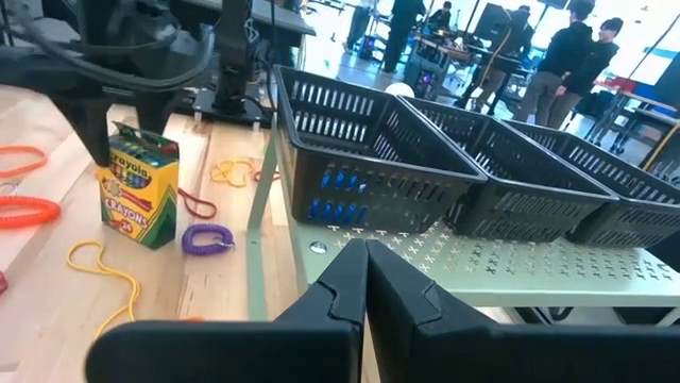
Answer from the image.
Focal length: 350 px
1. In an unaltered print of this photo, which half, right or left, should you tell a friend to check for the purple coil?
left
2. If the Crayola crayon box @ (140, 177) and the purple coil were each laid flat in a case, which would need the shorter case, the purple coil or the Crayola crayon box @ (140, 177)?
the purple coil
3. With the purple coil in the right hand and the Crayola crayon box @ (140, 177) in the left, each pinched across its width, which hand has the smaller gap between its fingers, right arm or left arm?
right arm
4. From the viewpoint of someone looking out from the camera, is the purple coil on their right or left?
left
